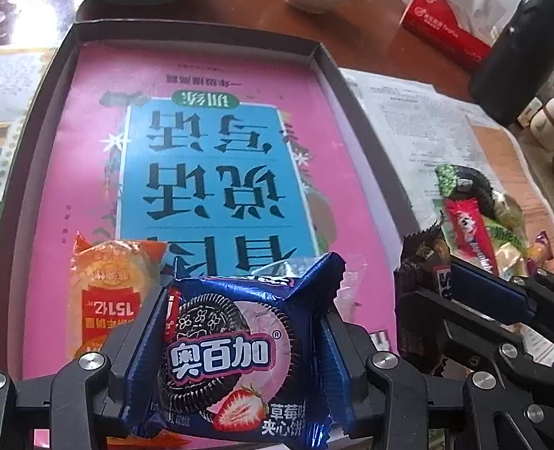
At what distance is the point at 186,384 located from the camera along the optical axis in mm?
87

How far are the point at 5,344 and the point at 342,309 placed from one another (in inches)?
6.87

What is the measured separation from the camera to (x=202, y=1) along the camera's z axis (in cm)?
36.2

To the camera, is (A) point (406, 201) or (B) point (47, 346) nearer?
(B) point (47, 346)

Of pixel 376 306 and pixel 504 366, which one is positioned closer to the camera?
pixel 504 366

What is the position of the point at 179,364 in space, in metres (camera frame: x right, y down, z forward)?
(-0.027, 0.040, 0.090)

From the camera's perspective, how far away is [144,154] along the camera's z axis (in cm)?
19.9

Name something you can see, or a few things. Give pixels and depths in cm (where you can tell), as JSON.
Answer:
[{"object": "black flask", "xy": [532, 43]}, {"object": "orange cake packet", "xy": [110, 287], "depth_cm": 13.1}, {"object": "shallow box lid", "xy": [48, 87], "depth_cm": 17.7}, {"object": "blue strawberry cookie pack", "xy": [237, 349], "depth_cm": 9.1}, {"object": "red tissue pack", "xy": [443, 23], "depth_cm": 47.3}]

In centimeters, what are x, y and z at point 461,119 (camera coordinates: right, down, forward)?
(23.5, -12.8, 37.1)

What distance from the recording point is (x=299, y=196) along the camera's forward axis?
0.724 ft

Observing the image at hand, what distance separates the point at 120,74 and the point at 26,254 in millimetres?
157

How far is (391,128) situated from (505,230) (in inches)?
5.84

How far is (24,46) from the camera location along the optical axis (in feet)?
0.771

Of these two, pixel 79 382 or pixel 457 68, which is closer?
pixel 79 382

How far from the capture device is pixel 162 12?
324mm

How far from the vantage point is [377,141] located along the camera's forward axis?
0.231 meters

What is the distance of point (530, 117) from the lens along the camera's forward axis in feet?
1.609

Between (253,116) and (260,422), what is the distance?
0.213 m
